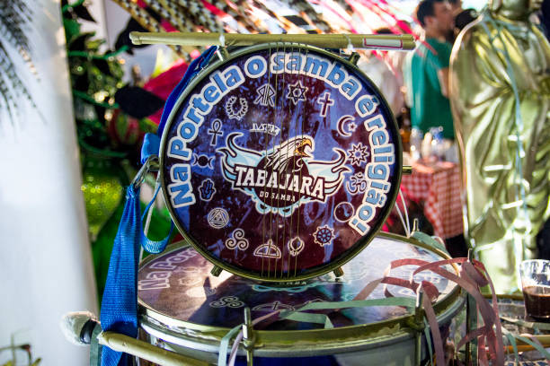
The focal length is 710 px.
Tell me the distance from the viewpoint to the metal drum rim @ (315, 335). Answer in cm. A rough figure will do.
It's about 89 cm away.
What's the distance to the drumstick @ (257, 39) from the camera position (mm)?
Estimated at 1023 mm.
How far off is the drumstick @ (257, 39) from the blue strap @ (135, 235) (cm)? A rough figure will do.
The distance is about 33 cm.
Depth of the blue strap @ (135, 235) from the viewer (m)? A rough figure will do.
Somewhere near 1.00 m.
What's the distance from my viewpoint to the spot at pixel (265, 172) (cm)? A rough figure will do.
Estimated at 104 cm.
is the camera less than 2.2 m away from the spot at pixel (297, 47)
yes
